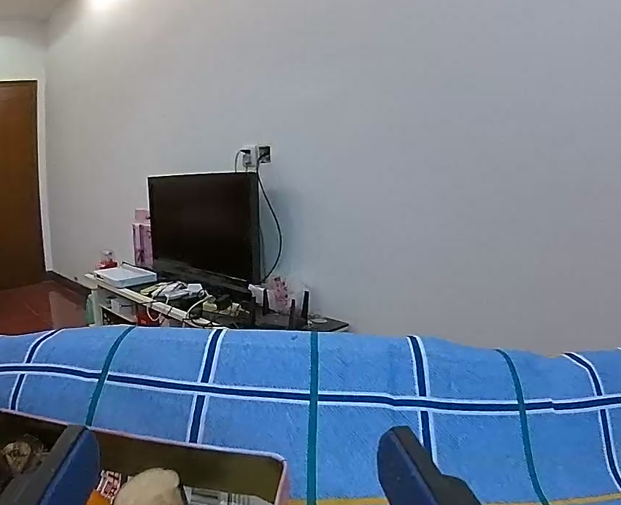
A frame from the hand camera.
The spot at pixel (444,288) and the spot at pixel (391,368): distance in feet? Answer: 3.7
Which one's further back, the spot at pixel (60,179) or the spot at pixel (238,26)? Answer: spot at pixel (60,179)
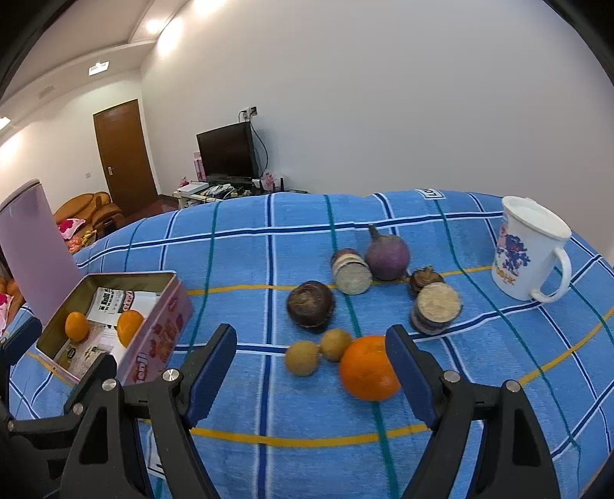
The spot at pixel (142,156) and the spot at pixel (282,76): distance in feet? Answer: 11.4
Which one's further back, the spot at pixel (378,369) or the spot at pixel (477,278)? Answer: spot at pixel (477,278)
